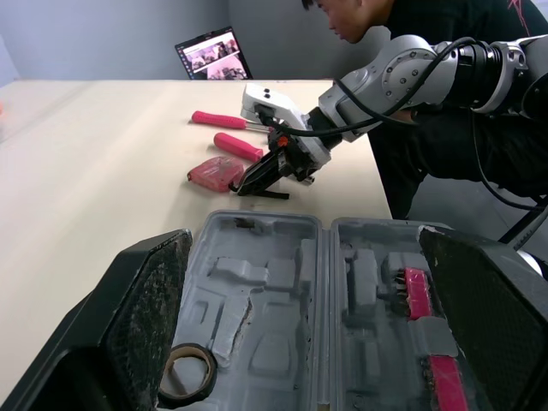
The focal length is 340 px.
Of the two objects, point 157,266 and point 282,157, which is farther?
point 282,157

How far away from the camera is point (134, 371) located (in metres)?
0.063

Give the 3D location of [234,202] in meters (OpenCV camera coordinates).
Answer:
(-0.048, -0.005, 0.382)

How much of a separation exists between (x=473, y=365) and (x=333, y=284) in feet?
0.652

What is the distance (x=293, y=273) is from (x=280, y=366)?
0.081 meters

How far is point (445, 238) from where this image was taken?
8.8 centimetres

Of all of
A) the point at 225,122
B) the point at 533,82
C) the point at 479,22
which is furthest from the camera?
the point at 479,22

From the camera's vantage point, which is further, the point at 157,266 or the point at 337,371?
the point at 337,371

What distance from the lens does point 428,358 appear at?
0.223 m

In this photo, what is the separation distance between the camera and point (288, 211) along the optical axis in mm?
371

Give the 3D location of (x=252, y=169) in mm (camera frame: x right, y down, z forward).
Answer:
(-28, -43, 388)

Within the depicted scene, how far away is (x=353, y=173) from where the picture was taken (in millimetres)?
424

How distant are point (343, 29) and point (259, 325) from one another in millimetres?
823

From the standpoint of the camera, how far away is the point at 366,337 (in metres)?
0.243

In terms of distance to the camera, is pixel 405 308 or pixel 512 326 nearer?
pixel 512 326

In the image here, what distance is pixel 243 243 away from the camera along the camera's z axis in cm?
32.2

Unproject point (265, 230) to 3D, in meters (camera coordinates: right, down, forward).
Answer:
(-0.011, 0.024, 0.336)

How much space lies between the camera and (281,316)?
257 millimetres

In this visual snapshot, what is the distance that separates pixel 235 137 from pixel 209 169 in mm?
117

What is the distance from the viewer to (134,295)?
0.064 metres

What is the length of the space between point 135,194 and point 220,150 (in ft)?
0.455

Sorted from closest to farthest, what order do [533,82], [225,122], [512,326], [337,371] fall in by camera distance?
[512,326], [337,371], [533,82], [225,122]

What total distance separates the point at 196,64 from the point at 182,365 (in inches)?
37.44
